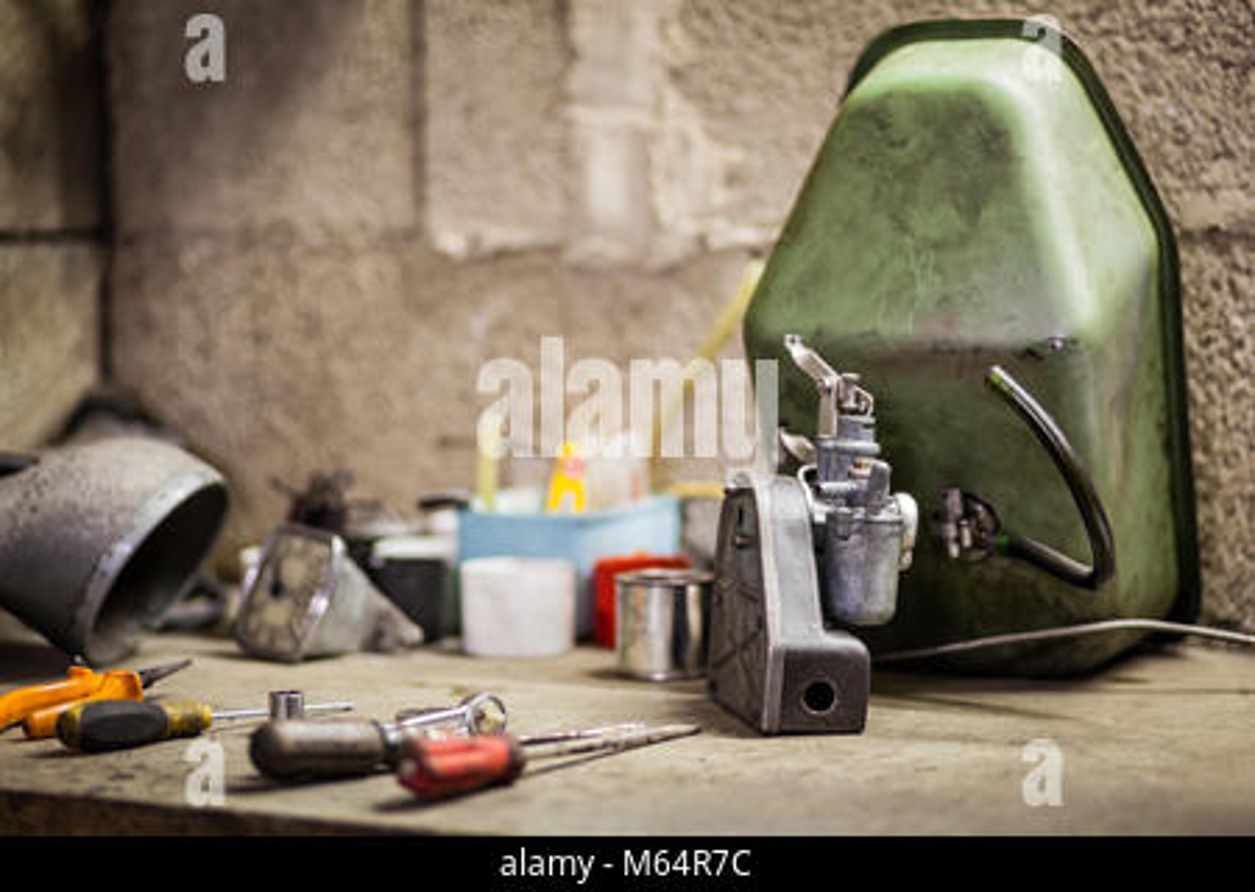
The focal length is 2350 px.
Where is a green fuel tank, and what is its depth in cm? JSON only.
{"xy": [1019, 288], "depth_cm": 146.1}
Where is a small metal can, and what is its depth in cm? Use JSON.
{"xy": [662, 623], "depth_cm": 157.4}
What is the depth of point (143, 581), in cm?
171.5
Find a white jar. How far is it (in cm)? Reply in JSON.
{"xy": [517, 606], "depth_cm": 166.7}
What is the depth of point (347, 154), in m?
1.953
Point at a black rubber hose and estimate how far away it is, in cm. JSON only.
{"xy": [1075, 486], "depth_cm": 142.7}
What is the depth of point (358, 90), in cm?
194.8
